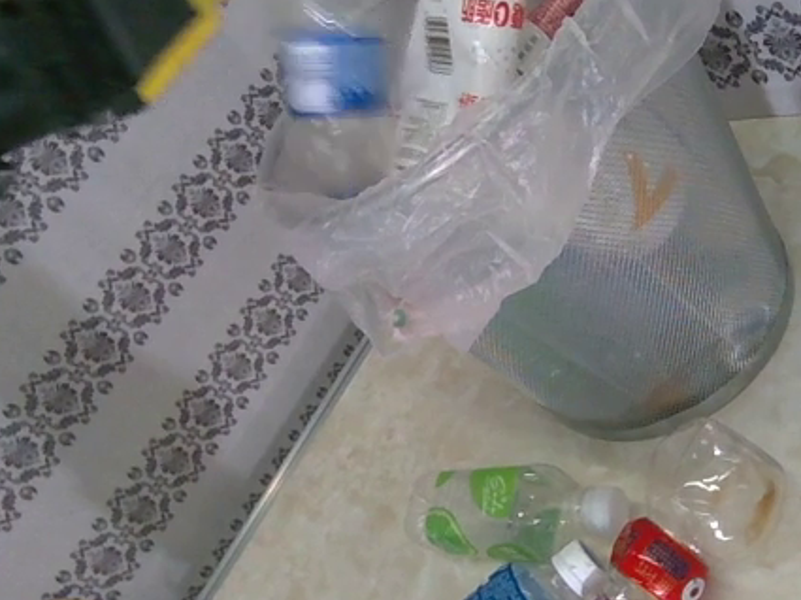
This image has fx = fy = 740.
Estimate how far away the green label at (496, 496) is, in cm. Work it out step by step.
Real size ≈ 3.4 cm
Opposite edges: (496, 468), (496, 517)
Apparent size = 517 − 468 = 49 px
Depth = focal length × real size ÷ apparent size = 740 × 3.4 ÷ 49 = 51.3 cm
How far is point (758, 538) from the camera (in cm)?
43.3
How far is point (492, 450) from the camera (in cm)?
60.7
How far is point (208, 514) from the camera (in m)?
0.82
